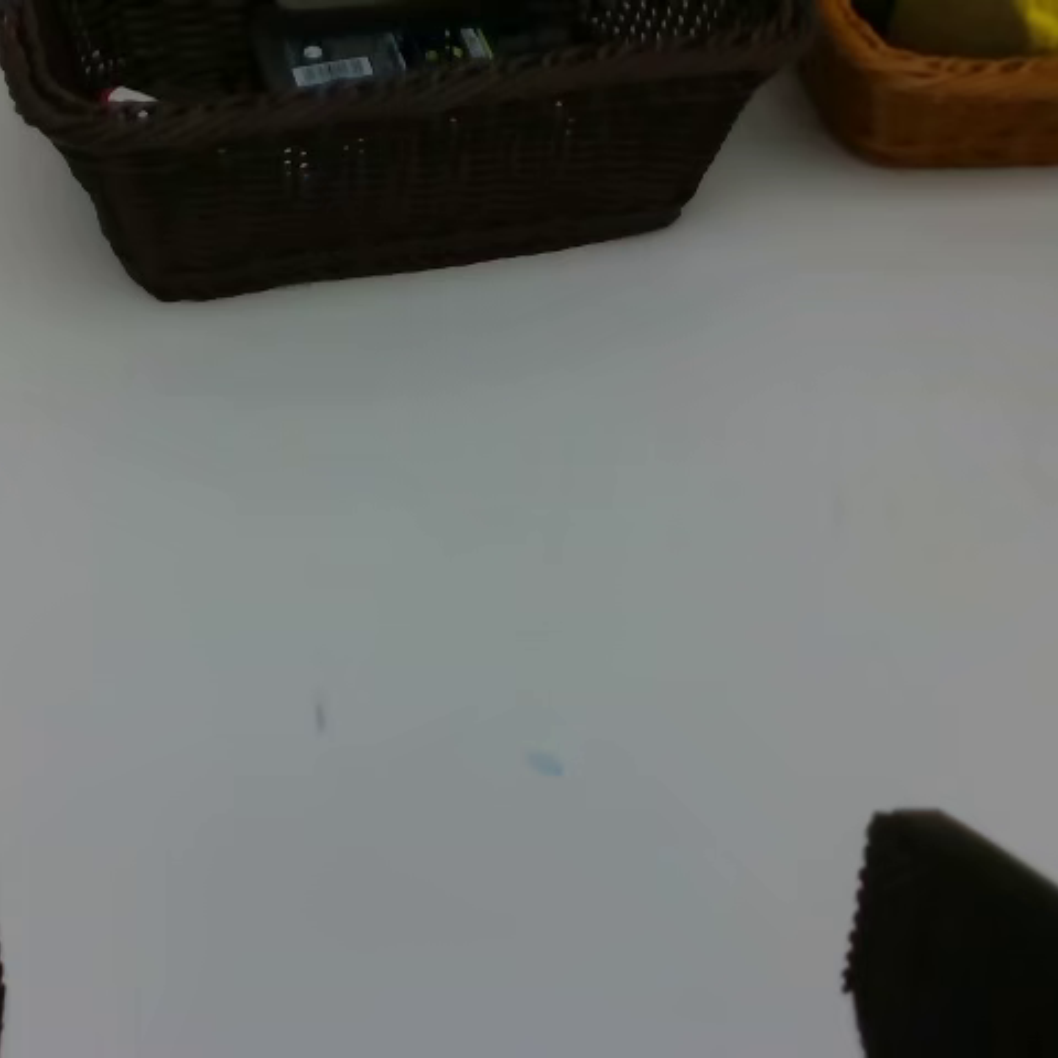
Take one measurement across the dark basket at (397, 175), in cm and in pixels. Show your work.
True size ≈ 25.5 cm
Edges: (58, 150), (717, 150)
Apparent size = 717 - 58 = 659 px
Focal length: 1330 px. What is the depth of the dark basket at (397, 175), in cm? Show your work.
Distance from the camera = focal length * true size / apparent size = 1330 * 25.5 / 659 = 51.5 cm
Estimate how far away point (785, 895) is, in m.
0.400
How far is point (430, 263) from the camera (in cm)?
55.4
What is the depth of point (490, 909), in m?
0.394
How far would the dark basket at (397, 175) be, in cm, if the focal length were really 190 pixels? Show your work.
Distance from the camera = focal length * true size / apparent size = 190 * 25.5 / 659 = 7.4 cm
